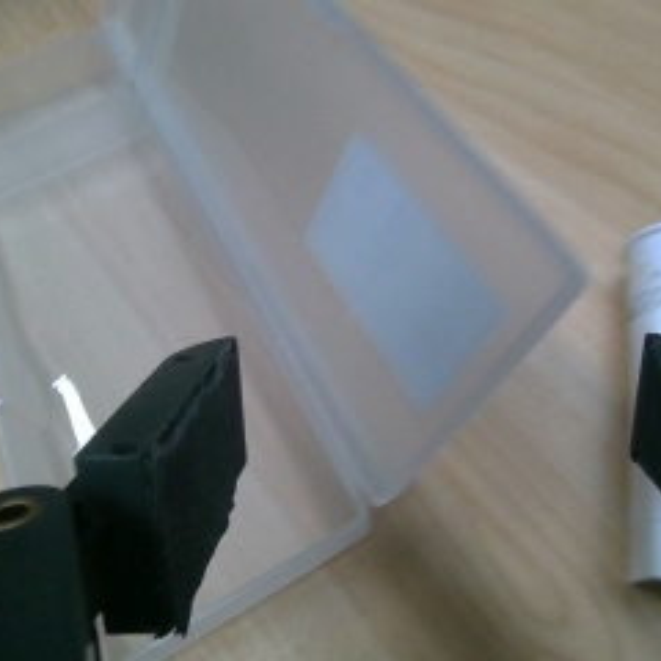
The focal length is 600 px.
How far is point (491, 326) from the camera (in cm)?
17.1
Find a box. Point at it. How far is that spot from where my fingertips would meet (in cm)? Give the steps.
Where the fingertips would meet: pixel (434, 376), depth: about 11.2 cm
Box: pixel (207, 183), depth: about 20.6 cm
Ahead = object depth - fingertip depth = 20.6 - 11.2 = 9.4 cm
Right of the fingertips: about -7.0 cm
Down from the fingertips: about -6.0 cm
Straight-line distance = sqrt(ahead^2 + right^2 + down^2) = sqrt(9.4^2 + (-7.0)^2 + (-6.0)^2) = 13.2 cm
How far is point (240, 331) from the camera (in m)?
0.177
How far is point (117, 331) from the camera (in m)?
0.180
